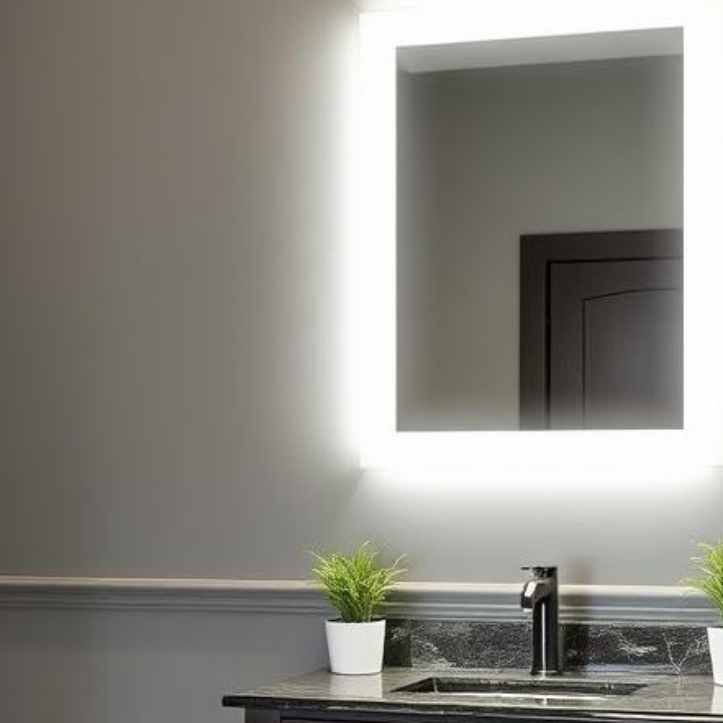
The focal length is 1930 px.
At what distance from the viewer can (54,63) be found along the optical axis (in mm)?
3576

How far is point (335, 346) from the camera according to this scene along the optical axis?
3.37 metres

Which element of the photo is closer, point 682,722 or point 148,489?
point 682,722

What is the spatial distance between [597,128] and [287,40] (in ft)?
1.91

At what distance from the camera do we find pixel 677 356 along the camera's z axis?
3170mm

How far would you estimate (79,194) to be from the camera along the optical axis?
139 inches

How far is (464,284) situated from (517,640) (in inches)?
23.9

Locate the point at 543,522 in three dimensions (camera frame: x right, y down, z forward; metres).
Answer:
(0.31, 0.27, 3.24)

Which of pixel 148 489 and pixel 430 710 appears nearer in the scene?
pixel 430 710

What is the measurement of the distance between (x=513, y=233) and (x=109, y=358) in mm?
777

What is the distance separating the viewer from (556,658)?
3.12m

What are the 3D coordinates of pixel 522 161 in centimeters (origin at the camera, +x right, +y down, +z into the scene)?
(27, -33, 327)

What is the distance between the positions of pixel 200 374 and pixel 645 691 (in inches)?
39.2

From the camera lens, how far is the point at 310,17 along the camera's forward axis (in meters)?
3.42

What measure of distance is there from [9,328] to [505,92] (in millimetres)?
1011

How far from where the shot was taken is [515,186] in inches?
129

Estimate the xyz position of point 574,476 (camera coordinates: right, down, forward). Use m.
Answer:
(0.36, 0.19, 3.23)

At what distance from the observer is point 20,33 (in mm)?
3602

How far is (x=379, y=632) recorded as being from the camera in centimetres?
319

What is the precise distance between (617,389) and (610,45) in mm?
568
